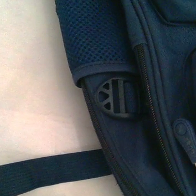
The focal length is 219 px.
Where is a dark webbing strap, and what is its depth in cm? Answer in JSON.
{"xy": [32, 176], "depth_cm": 17.8}
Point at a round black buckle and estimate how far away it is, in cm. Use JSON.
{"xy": [117, 98], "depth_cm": 16.2}
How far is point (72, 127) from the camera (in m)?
0.199
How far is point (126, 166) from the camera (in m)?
0.154
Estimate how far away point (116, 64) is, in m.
0.164
